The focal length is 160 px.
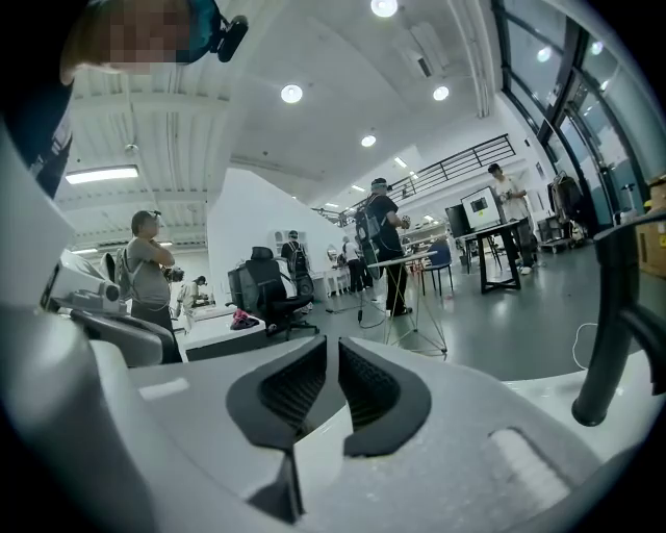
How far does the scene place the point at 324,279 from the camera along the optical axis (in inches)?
147.68

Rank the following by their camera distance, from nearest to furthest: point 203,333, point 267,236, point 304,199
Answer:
point 203,333
point 267,236
point 304,199

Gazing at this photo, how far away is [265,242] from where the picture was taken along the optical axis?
9.985 feet

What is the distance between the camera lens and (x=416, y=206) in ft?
16.08

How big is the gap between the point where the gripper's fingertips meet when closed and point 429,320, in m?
1.63

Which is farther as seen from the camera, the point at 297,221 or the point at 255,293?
the point at 297,221

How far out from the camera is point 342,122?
4076 millimetres

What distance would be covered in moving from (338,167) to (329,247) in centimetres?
421.3

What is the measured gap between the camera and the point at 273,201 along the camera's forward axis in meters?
3.48

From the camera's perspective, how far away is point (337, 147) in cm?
521.9

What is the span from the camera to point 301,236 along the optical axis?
388.2cm

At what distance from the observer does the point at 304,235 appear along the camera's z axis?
13.007 feet

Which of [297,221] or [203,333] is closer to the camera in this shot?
[203,333]

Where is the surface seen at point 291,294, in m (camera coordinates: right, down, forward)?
(-0.681, 0.527, 2.492)

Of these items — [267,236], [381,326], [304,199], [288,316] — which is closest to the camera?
[381,326]

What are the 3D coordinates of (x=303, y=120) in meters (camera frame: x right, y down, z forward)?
(-0.920, -4.302, 3.787)

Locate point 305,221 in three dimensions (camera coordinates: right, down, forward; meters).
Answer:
(-0.762, -1.096, 4.138)

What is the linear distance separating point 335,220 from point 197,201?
554.7cm

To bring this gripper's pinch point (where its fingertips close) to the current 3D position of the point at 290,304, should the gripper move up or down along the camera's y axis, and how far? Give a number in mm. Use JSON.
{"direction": "down", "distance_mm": 392}

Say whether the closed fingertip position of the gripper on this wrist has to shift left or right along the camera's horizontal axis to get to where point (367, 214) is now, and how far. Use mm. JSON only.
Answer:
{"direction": "right", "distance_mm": 371}

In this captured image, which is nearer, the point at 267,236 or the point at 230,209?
the point at 230,209

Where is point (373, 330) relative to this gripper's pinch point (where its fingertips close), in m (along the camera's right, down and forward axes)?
(0.406, 0.645, 1.392)

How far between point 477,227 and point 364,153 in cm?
577.2

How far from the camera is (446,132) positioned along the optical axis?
366.1 cm

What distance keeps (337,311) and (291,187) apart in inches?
253.19

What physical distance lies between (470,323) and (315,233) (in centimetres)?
389.6

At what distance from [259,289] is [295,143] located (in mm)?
5483
